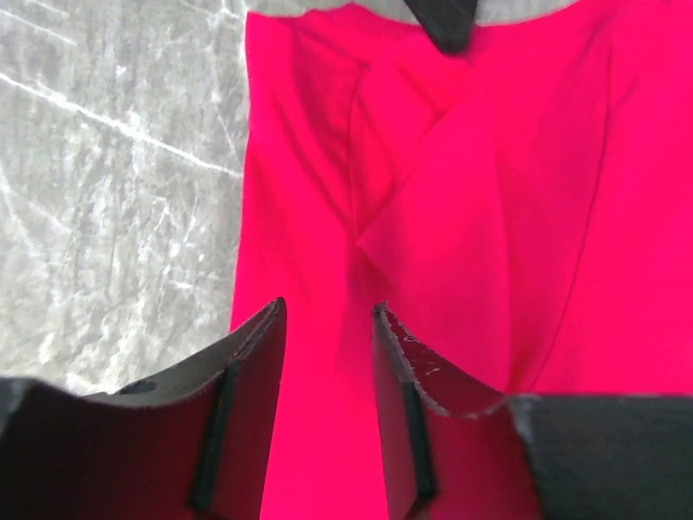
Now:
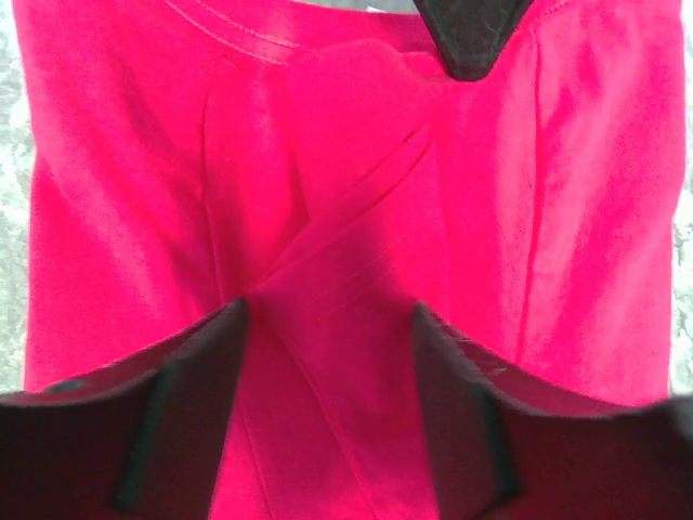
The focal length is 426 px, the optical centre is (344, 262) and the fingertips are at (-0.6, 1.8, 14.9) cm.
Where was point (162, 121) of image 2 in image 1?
[325, 112]
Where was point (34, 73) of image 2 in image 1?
[253, 87]
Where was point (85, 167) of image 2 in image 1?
[277, 143]
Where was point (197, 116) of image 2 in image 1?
[346, 106]
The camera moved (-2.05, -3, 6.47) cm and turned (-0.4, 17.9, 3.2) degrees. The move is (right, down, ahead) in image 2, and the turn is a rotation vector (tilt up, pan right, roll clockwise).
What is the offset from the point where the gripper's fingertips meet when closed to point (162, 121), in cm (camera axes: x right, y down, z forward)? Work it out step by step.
Match in image 1: (325, 112)
Lens distortion: small
Corrected for the turn = (325, 112) rotated by (0.4, -17.9, -3.2) degrees = (176, 103)
Parallax in y = 103 - 121 = -18 px
Pixels from centre = 103 - 262 = -159 px
Depth = (focal length × move down - pixels from centre × move ahead) / parallax = (426 × (-3) - (-159) × 6.47) / (-18) = (-1278 - (-1028.73)) / (-18) = -249.27 / (-18) = 13.8 cm
Right of the camera = (x - centre x) × depth / focal length = (162 - 344) × 13.8 / 426 = -5.9 cm
Down from the camera = (y - centre y) × depth / focal length = (121 - 262) × 13.8 / 426 = -4.6 cm
Offset = (right, down, depth) - fingertips = (-5.9, -4.6, 13.8) - (-0.6, 1.8, 14.9) = (-5.3, -6.4, -1.1) cm
Between the fingers? no
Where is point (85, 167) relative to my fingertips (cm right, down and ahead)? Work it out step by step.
Match in image 1: (277, 143)
Lens distortion: small, but there's too little parallax to triangulate reliably
Estimated depth ≈ 14.1 cm
Right of the camera = (x - centre x) × depth / focal length = (85 - 344) × 14.1 / 426 = -8.6 cm
Down from the camera = (y - centre y) × depth / focal length = (167 - 262) × 14.1 / 426 = -3.1 cm
Offset = (right, down, depth) - fingertips = (-8.6, -3.1, 14.1) - (-0.6, 1.8, 14.9) = (-8.0, -4.9, -0.8) cm
Between the fingers? no
